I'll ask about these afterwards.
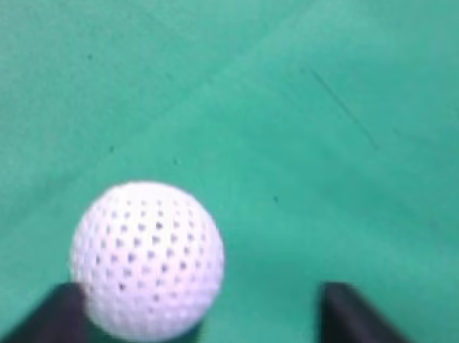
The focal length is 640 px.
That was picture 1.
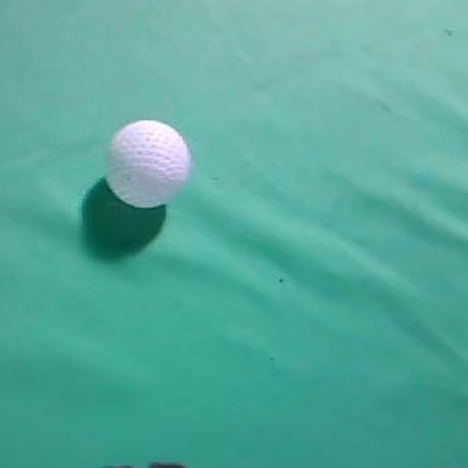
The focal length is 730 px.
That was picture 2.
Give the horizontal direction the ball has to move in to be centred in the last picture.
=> Right
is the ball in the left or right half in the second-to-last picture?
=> Left
